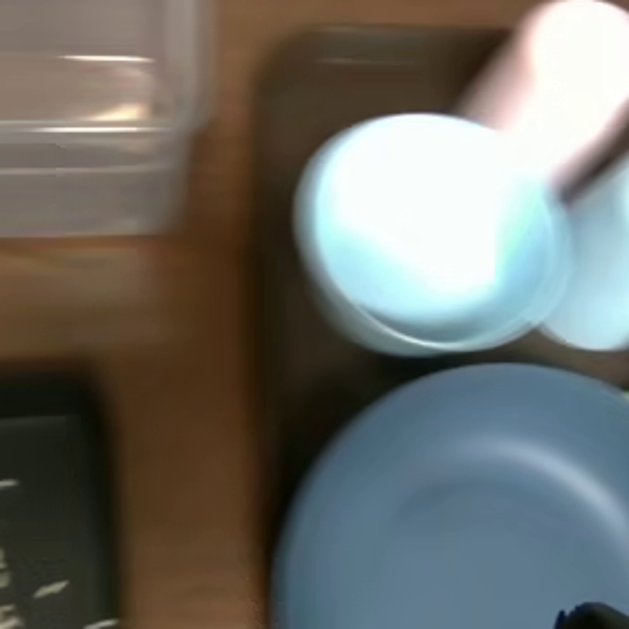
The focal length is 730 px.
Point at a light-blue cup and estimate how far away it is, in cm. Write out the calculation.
Position in the image: (435, 245)
Edge pixels: (298, 248), (562, 218)
Size in pixels = √((562 - 298)² + (248 - 218)²) = 266 px
Actual size ≈ 12.1 cm
Depth = focal length × actual size / size in pixels = 730 × 12.1 / 266 = 33.2 cm
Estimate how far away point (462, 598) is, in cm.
32.2
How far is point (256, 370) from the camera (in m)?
0.356
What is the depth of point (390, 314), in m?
0.365
